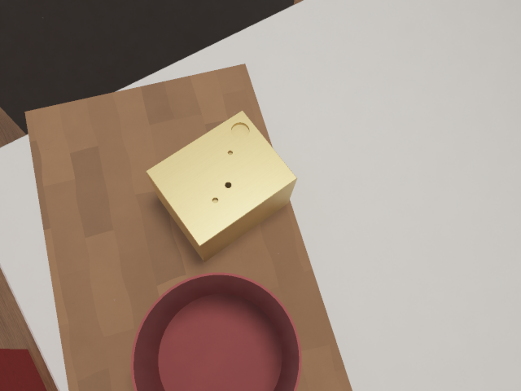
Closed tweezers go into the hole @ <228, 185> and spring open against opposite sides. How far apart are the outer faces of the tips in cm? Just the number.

0.6

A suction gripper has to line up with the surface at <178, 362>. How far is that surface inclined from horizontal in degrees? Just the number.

0

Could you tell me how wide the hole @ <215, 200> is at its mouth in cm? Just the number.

0.5

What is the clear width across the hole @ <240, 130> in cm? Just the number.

1.6

